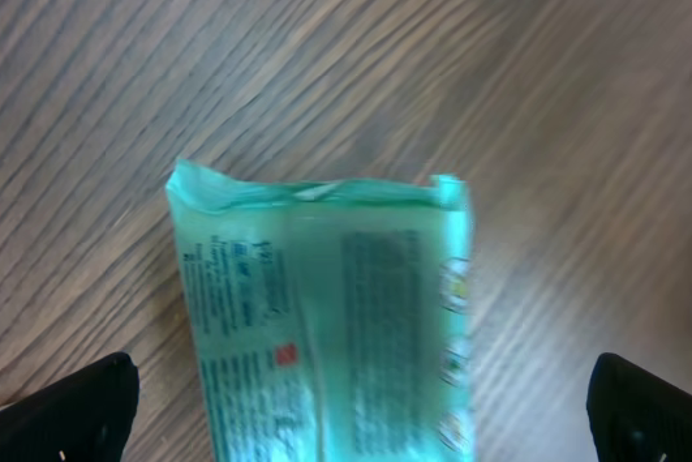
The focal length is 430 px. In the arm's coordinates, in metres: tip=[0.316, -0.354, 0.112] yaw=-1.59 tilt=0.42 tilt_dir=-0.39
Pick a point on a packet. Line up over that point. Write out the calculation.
Packet: pixel (325, 264)
Going straight down, the gripper lands at: (350, 369)
Offset right in the picture ≈ -0.005 m
Offset up in the picture ≈ 0.025 m
Picture right, in the arm's axes = (cos(yaw), sin(yaw)) = (cos(-1.59), sin(-1.59)) = (-0.019, -1.000)
Picture up, in the arm's axes = (-sin(yaw), cos(yaw)) = (1.000, -0.019)
Move = offset right · picture right + offset up · picture up = -0.005 · (-0.019, -1.000) + 0.025 · (1.000, -0.019) = (0.025, 0.005) m
Target = tip + move = (0.316, -0.354) + (0.025, 0.005) = (0.341, -0.349) m
Length of the move = √(0.025² + 0.005²) = 0.025 m
Already lined up (within 0.02 m)? 0.025 ≥ 0.02, so no
